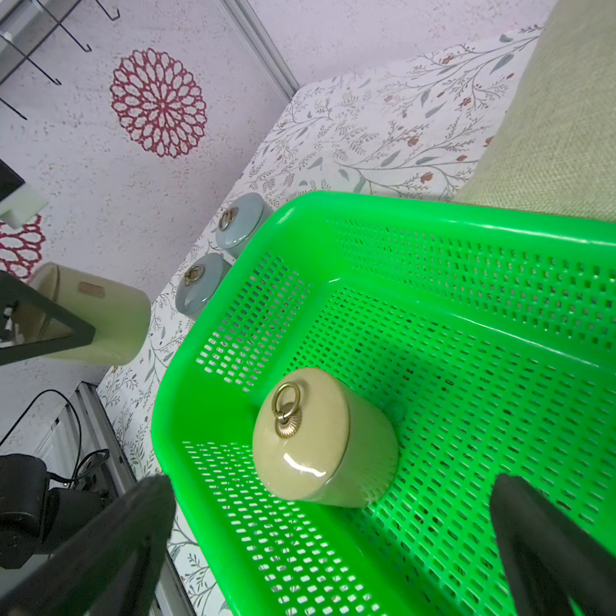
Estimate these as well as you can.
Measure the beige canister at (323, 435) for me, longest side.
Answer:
109 mm
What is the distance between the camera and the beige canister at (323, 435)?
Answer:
215 mm
